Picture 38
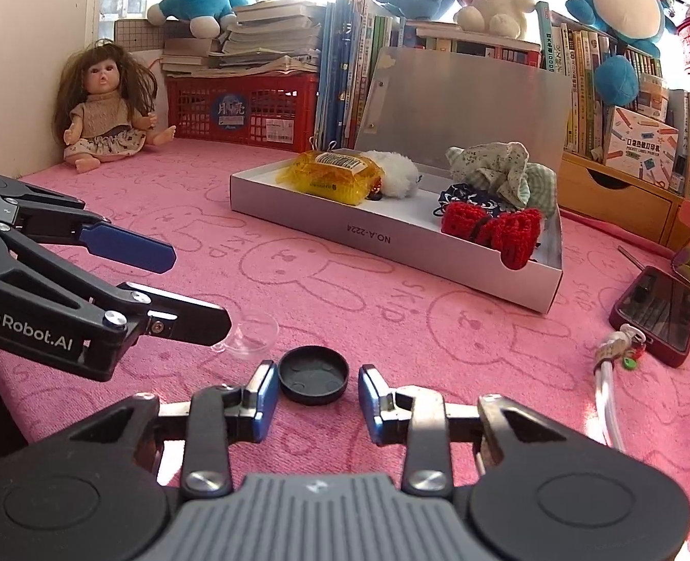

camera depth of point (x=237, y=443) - 14.0 cm
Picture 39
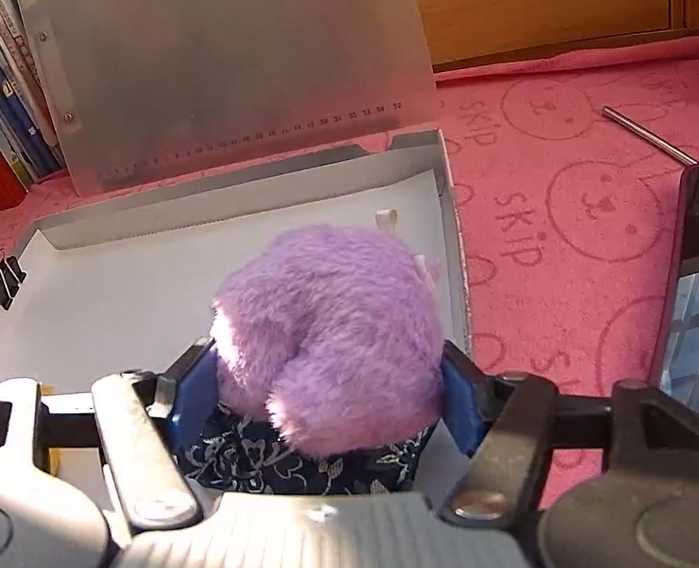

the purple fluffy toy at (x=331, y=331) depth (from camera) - 12.4 cm
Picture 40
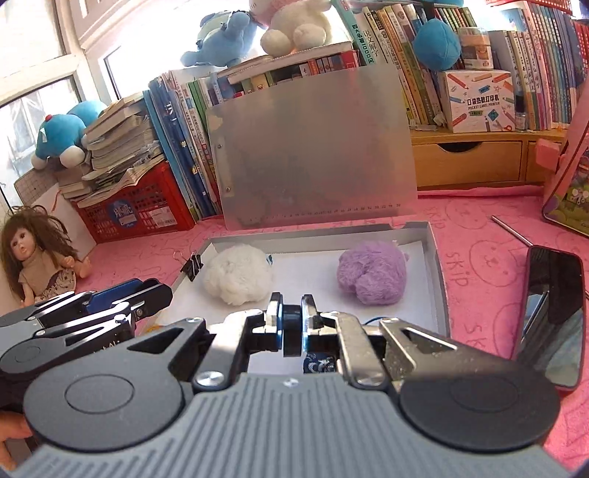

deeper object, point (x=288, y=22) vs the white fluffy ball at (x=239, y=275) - Point (x=288, y=22)
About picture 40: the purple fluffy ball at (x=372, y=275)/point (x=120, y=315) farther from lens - The purple fluffy ball at (x=372, y=275)
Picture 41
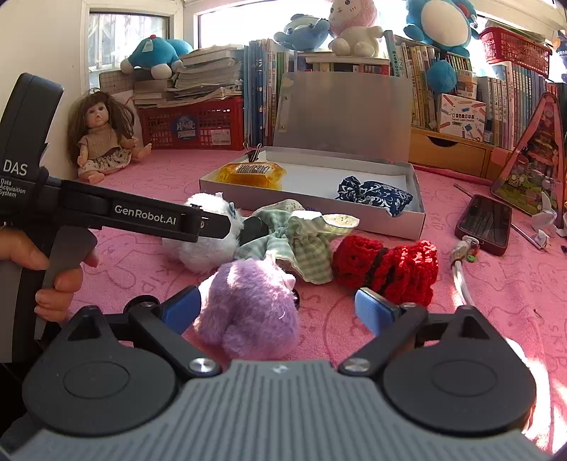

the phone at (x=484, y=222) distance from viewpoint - 29.0 cm
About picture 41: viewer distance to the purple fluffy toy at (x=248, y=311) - 13.0 cm
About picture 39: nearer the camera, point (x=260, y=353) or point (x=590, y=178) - Point (x=260, y=353)
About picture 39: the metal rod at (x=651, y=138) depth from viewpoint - 27.6 cm
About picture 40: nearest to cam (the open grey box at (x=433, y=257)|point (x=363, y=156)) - The open grey box at (x=433, y=257)
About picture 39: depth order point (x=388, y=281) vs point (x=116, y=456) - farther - Point (x=388, y=281)
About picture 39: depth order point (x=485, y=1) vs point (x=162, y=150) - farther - Point (x=162, y=150)
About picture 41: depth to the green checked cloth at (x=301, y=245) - 21.9 cm
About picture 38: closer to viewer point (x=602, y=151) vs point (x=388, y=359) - Point (x=388, y=359)
